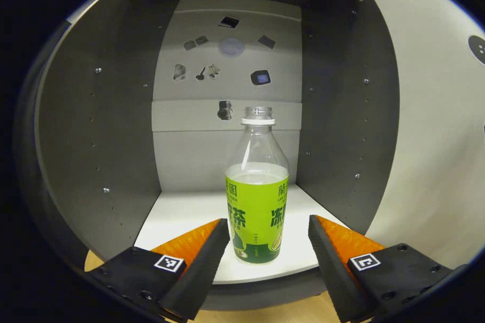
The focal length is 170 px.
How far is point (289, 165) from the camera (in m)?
0.44
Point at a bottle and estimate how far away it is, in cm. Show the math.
Location: (258, 163)
Opposite edges: (226, 185), (287, 185)
Apparent size = 287 − 226 = 61 px
Real size ≈ 5.5 cm
Depth = focal length × real size / apparent size = 170 × 5.5 / 61 = 15.3 cm
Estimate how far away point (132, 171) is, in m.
0.22
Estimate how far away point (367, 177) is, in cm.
21.1
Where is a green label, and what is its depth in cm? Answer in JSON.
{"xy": [255, 201], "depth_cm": 13.9}
